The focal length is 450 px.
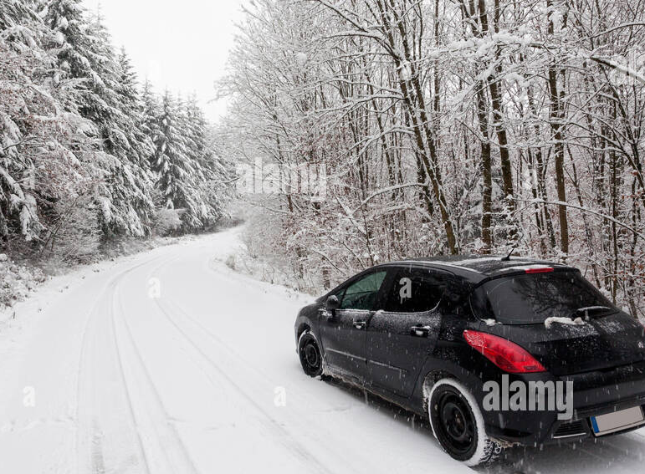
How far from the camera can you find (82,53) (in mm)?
20452

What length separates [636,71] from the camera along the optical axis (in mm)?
6829

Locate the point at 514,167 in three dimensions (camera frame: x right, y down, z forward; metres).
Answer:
(5.87, -2.20, 14.68)

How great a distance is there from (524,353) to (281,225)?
14660mm

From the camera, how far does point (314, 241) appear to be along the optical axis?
13.2 m

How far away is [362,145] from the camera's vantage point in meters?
9.87

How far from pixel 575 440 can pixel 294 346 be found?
479 cm

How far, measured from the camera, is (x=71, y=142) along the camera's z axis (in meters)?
14.6

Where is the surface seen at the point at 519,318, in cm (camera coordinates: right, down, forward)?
(152, 63, 377)

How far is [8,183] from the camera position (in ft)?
41.3

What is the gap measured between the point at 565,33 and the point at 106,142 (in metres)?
22.1

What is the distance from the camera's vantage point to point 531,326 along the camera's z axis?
3700mm

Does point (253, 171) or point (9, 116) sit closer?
point (9, 116)

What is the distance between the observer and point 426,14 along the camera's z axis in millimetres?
10473

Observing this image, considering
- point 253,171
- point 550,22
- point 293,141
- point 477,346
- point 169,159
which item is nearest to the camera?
point 477,346

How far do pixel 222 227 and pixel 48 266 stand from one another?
122 feet

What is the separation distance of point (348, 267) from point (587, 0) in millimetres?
8210

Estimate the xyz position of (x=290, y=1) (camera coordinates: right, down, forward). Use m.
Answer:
(-0.75, -5.33, 9.99)

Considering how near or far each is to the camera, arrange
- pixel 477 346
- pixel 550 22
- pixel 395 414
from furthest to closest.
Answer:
pixel 550 22, pixel 395 414, pixel 477 346

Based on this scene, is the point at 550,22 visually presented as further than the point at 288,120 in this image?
No

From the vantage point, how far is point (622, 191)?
39.0 ft

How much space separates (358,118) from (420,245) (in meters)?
4.08

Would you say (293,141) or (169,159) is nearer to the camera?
(293,141)
